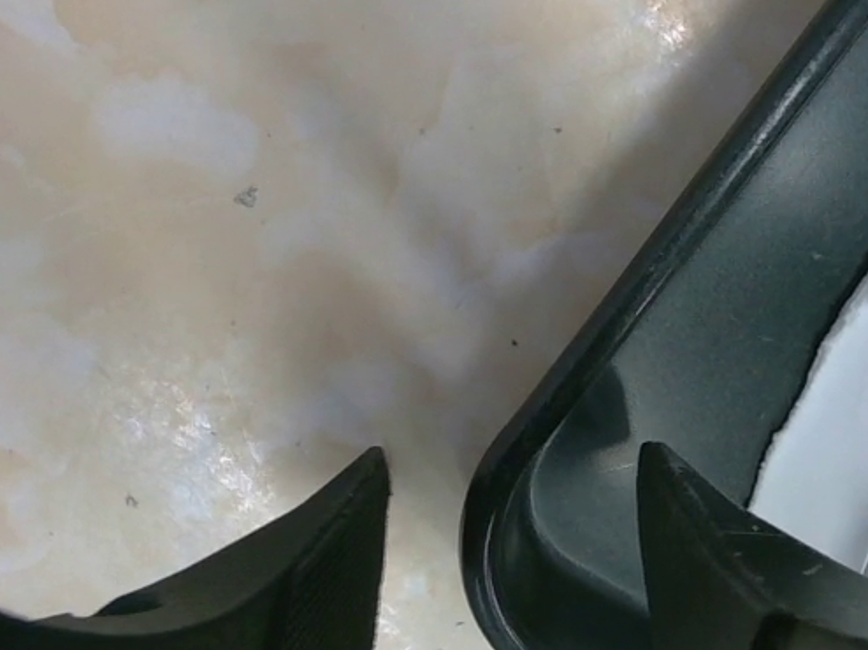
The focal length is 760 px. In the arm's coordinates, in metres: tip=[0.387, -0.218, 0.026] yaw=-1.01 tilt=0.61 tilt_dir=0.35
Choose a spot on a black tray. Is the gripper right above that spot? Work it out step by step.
Black tray: pixel (679, 373)
Where the gripper would land: (518, 462)
Offset right in the picture ≈ 0.034 m
Offset up in the picture ≈ 0.015 m
Picture right, in the arm's axes = (cos(yaw), sin(yaw)) = (cos(-1.01), sin(-1.01)) = (0.532, -0.847)
Picture up, in the arm's axes = (-sin(yaw), cos(yaw)) = (0.847, 0.532)
Move = offset right × picture right + offset up × picture up = 0.034 × (0.532, -0.847) + 0.015 × (0.847, 0.532) = (0.031, -0.021) m
Target = tip + move = (0.387, -0.218) + (0.031, -0.021) = (0.418, -0.239) m
Distance to move = √(0.031² + (-0.021)²) = 0.037 m
Lined up (within 0.02 m)? 0.037 ≥ 0.02, so no
